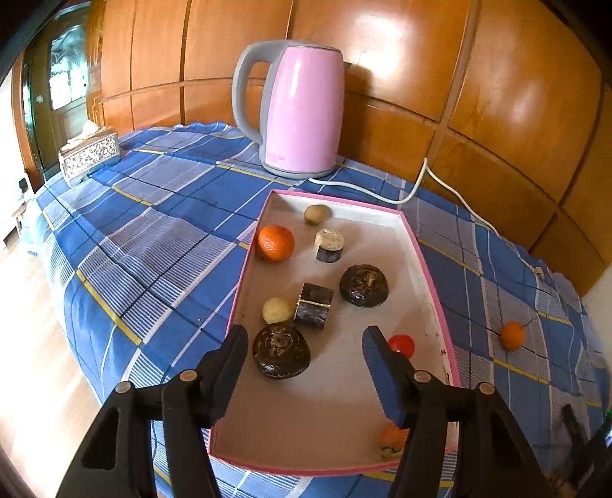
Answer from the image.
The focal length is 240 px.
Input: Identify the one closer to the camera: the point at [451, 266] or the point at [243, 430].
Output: The point at [243, 430]
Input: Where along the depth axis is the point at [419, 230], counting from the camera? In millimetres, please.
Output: Approx. 348 mm
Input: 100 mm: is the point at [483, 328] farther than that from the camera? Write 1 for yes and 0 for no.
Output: 1
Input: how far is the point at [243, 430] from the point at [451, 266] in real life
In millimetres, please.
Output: Approx. 337 mm
